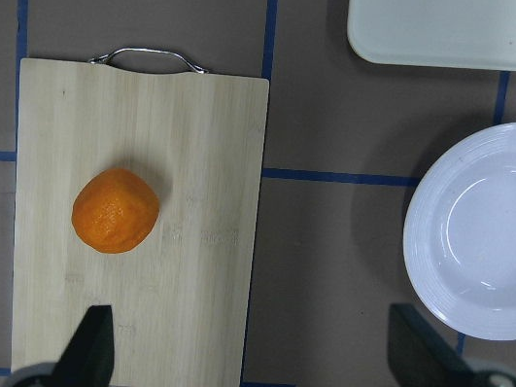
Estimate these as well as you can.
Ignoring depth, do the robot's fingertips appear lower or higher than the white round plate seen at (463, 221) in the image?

lower

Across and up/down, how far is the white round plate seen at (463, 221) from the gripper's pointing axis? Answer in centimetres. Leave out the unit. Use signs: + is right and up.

+24.7, -4.6

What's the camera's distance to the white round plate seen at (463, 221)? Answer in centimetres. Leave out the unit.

46.8

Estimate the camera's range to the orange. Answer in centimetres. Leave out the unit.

38.9

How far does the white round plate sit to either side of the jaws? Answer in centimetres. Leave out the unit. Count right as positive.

+24.7

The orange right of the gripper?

nope

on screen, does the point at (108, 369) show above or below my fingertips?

below

